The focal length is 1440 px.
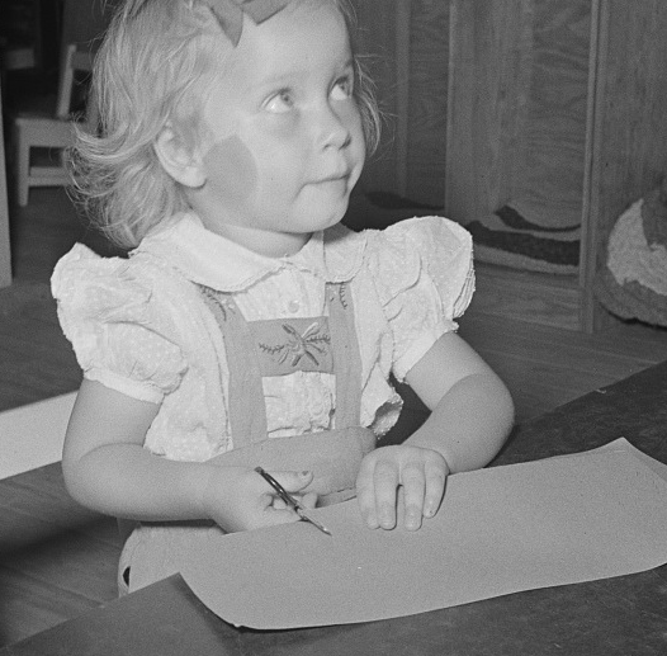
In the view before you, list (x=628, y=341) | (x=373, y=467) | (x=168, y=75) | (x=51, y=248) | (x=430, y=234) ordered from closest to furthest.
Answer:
(x=373, y=467)
(x=168, y=75)
(x=430, y=234)
(x=628, y=341)
(x=51, y=248)

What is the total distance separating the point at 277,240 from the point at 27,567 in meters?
1.51

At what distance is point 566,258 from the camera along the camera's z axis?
4478 mm

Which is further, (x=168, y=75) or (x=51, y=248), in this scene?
(x=51, y=248)

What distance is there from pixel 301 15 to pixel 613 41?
2.96m

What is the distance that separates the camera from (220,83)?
1.26 meters

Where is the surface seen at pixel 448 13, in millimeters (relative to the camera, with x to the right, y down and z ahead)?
(405, -1112, 5155)

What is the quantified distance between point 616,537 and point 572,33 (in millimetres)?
3867

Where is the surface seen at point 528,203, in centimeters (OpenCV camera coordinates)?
(65, -42, 488)

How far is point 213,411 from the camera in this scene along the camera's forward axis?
4.53ft

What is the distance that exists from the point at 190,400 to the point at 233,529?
273 millimetres

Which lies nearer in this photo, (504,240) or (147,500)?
(147,500)

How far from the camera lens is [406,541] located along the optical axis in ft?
3.41

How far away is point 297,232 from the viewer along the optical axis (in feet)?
4.42

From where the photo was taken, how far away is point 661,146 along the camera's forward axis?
4.35m

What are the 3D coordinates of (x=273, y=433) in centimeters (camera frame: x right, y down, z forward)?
(-6, 11, 143)

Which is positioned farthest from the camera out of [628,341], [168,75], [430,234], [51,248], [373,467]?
[51,248]

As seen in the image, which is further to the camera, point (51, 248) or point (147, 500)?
point (51, 248)

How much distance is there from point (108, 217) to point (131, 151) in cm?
13

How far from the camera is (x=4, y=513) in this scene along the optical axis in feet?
9.71

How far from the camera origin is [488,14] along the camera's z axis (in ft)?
15.8

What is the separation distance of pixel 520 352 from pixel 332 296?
2.69 metres

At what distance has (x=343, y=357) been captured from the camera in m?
1.45
